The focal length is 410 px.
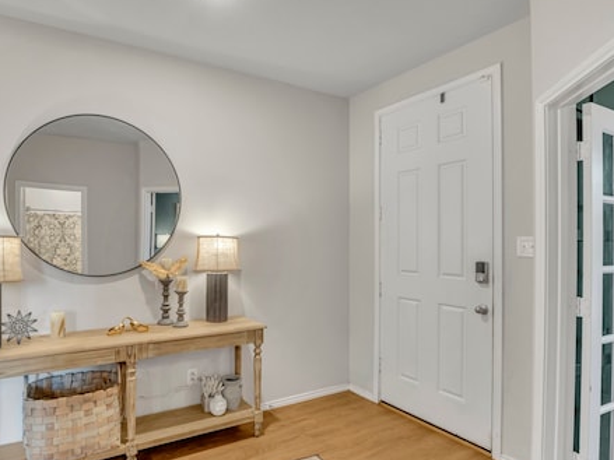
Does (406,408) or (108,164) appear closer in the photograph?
(108,164)

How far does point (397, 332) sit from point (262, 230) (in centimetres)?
130

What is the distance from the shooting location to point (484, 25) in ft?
8.36

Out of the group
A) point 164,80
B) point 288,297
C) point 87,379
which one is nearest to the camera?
point 87,379

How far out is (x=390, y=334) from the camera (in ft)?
10.5

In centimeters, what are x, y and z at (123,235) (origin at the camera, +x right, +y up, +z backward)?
(-117, -4, -247)

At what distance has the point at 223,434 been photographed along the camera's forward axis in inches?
103

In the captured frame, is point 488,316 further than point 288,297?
No

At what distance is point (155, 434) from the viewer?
87.9 inches

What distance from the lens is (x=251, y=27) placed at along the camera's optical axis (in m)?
2.43

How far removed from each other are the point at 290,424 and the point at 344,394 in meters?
0.74

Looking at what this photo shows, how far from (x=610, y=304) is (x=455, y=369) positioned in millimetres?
1033

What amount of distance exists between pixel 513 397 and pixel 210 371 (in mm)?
1916

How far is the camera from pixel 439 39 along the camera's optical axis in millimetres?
2692

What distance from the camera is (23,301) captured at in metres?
2.15

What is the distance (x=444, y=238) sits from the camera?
9.37 ft

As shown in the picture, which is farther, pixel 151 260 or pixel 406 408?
pixel 406 408

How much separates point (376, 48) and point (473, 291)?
168 cm

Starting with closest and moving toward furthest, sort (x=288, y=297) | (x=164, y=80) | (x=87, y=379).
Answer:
(x=87, y=379) → (x=164, y=80) → (x=288, y=297)

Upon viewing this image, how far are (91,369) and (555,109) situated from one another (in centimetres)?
277

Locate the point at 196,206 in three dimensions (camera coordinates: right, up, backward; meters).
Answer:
(-0.78, 0.16, -2.78)

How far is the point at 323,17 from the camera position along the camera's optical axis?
2.37 m

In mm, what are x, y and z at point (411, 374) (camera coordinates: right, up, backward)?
(763, -1071, -3018)
